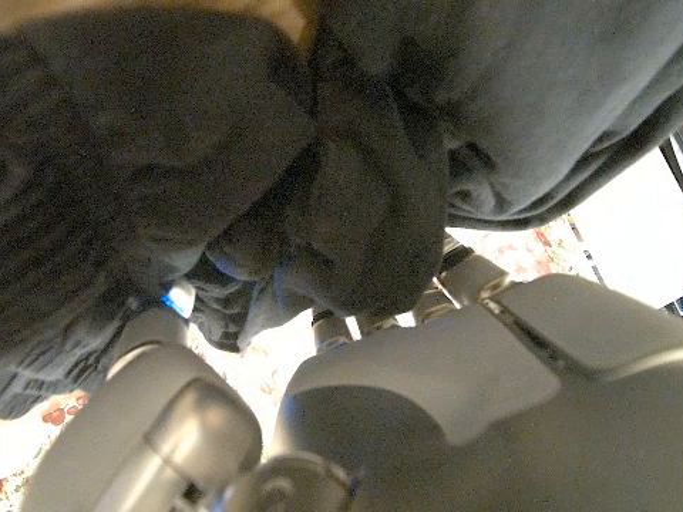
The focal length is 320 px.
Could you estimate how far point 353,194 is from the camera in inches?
3.41

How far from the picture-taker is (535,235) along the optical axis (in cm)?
77.2

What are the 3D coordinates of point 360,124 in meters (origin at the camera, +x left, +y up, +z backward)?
(-0.004, 0.031, -0.083)

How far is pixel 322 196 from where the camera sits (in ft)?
0.28

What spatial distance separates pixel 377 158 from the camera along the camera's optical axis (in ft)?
0.28

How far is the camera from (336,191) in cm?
8.5

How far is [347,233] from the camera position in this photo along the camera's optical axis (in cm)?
8.9

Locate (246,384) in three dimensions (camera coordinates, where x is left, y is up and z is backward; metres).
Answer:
(0.236, -0.292, -0.746)

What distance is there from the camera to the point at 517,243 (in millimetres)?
773

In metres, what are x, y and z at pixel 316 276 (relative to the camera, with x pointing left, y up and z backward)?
(0.008, -0.006, -0.099)

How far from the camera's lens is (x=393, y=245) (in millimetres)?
97

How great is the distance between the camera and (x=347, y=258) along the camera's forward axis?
0.304 feet
